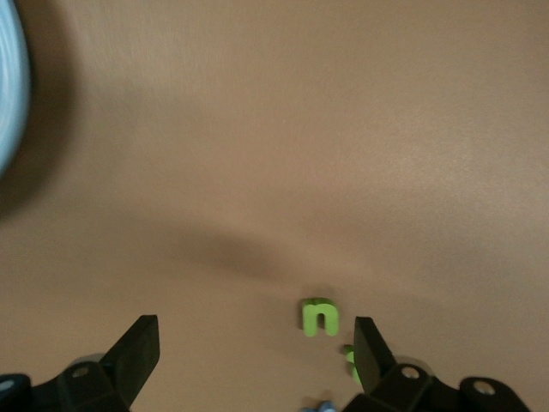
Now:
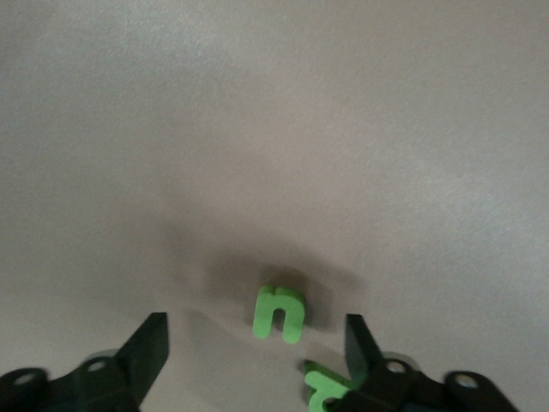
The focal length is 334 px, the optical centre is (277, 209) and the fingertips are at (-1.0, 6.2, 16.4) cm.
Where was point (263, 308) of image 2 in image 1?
[308, 315]
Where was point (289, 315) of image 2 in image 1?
[327, 316]
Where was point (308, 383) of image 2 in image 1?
[349, 360]
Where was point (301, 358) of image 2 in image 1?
[341, 344]
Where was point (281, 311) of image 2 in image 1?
[322, 314]
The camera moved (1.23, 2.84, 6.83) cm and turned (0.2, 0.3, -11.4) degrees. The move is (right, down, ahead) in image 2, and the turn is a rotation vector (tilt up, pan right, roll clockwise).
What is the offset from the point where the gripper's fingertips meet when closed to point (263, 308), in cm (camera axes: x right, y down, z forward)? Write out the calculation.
Match in image 1: (308, 315)
Lens distortion: small
Corrected for the turn = (308, 315) rotated by (-0.2, -0.3, 11.4) degrees = (285, 320)
Shift in x = 285 - 263 = 22 px
Pixels from centre = 285 - 277 = 8 px
Depth = (focal length · move right - pixels from centre · move ahead) / shift = (334 · 1.23 - 8 · 6.83) / 22 = (410.82 - 54.64) / 22 = 356.18 / 22 = 16.2 cm
Right of the camera = (x - centre x) · depth / focal length = (263 - 277) · 16.2 / 334 = -0.7 cm
Down from the camera = (y - centre y) · depth / focal length = (308 - 209) · 16.2 / 334 = 4.8 cm
From the fingertips = (right, down, depth) - fingertips = (-0.7, 4.8, 16.2) - (-1.0, 6.2, 16.4) = (0.3, -1.4, -0.2) cm
Would the fingertips close on that exact spot? maybe
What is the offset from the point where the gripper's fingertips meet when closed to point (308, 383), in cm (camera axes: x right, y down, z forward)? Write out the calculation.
Match in image 1: (349, 360)
Lens distortion: small, but the parallax is too slight for a reliable depth
Depth ≈ 16.1 cm
Right of the camera = (x - centre x) · depth / focal length = (308 - 277) · 16.1 / 334 = 1.5 cm
Down from the camera = (y - centre y) · depth / focal length = (383 - 209) · 16.1 / 334 = 8.4 cm
From the fingertips = (right, down, depth) - fingertips = (1.5, 8.4, 16.1) - (-1.0, 6.2, 16.4) = (2.5, 2.2, -0.3) cm
Would the fingertips close on that exact spot? no
